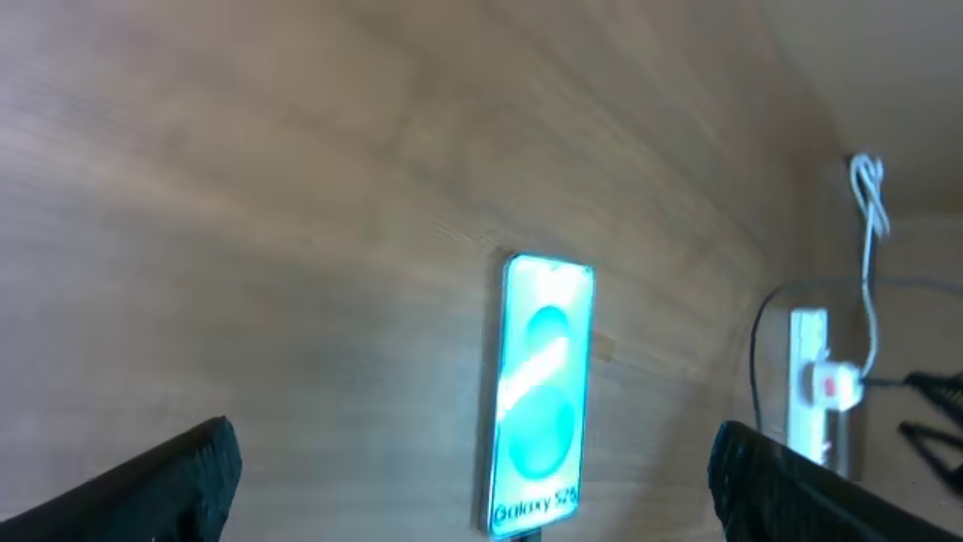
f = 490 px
Is the gripper's aim off the phone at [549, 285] by no more than 2.9 centimetres? Answer yes or no.
Answer:
no
Please estimate how far the phone lies ahead of the gripper tips along its pointing axis. (Unit: cm) Round it. Write numbers in words.
Answer:
seventeen centimetres
